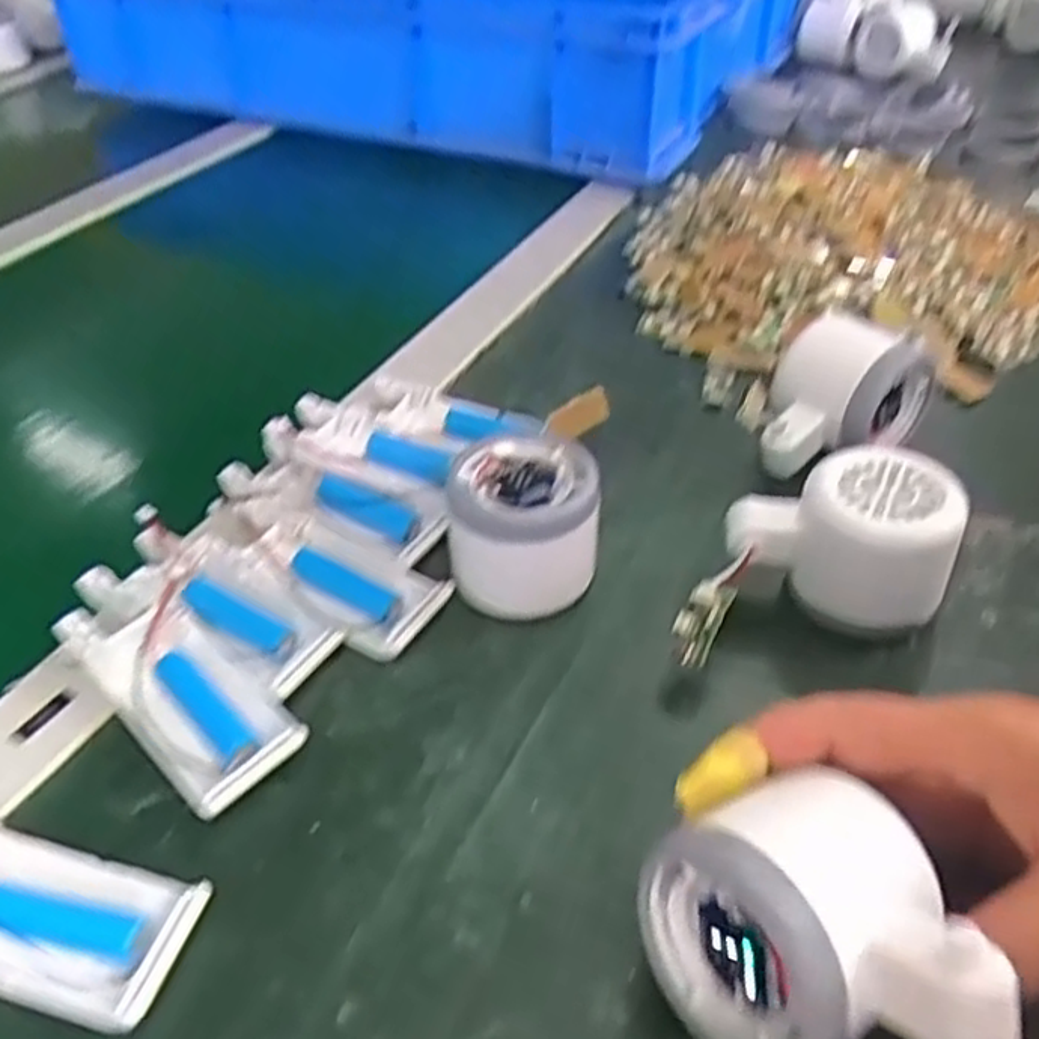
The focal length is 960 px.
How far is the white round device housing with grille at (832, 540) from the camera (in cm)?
37.4
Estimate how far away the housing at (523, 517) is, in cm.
38.4
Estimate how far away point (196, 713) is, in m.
0.34
